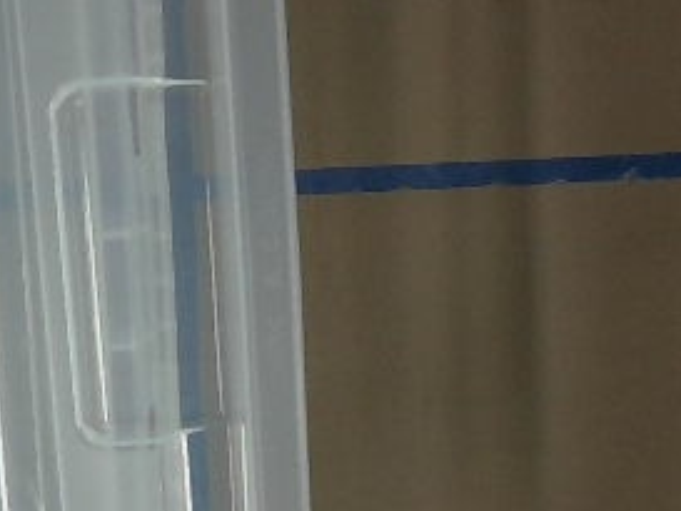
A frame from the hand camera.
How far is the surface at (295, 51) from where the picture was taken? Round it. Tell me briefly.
Approximately 45 cm.

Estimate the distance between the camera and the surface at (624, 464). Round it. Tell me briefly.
Estimated at 49 cm.

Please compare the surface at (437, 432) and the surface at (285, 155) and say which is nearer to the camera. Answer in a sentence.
It's the surface at (285, 155).

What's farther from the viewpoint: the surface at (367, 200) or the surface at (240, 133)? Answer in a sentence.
The more distant is the surface at (367, 200).

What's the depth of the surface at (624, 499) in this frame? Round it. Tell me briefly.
Around 49 cm.

